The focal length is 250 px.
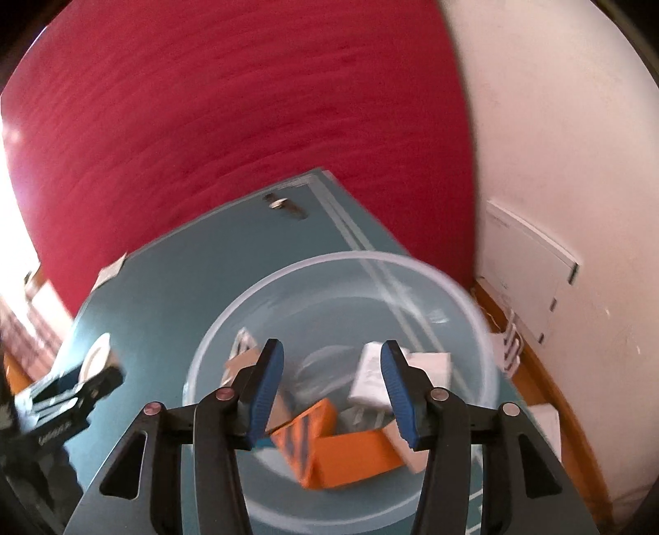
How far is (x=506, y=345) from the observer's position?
747 millimetres

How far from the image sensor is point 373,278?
0.232 metres

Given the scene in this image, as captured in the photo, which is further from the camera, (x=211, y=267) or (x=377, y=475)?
(x=211, y=267)

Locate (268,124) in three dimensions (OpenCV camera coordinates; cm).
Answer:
(-15.1, -38.2, 52.7)

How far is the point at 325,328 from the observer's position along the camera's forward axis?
0.725ft

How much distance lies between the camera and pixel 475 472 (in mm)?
103

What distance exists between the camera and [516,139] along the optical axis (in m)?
0.461

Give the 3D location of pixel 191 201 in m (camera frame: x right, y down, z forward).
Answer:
(-0.376, -0.213, 0.594)

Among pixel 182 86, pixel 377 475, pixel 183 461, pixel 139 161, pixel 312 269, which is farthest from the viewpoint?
pixel 139 161

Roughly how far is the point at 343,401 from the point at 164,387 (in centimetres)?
19.1

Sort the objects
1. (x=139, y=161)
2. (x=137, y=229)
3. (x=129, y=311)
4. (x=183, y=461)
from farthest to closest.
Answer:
(x=137, y=229), (x=139, y=161), (x=129, y=311), (x=183, y=461)

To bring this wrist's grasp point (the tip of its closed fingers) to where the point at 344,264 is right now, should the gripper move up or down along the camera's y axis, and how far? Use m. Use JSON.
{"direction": "up", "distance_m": 0.051}

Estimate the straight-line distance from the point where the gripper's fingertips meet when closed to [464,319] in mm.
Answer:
98

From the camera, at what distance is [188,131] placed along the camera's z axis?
49.0cm

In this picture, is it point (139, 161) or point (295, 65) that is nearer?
point (295, 65)

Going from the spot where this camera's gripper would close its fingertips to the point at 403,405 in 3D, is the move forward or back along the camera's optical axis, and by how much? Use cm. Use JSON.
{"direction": "back", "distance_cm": 5.1}

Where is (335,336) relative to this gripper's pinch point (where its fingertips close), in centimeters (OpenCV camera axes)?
(0.4, 1.2, 8.2)

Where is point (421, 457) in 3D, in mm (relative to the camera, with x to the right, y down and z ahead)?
(48, 94, 103)

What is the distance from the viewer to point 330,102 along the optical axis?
52.0 centimetres

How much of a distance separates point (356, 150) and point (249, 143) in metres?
0.274

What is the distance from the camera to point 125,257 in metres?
0.589

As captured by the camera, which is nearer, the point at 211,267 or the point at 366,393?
the point at 366,393

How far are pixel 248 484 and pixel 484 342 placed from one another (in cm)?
18.5

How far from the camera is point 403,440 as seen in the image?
11.8 cm

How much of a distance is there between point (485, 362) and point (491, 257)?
0.839 m

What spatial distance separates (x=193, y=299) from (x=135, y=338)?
0.117 m

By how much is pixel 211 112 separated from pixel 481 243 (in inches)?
38.02
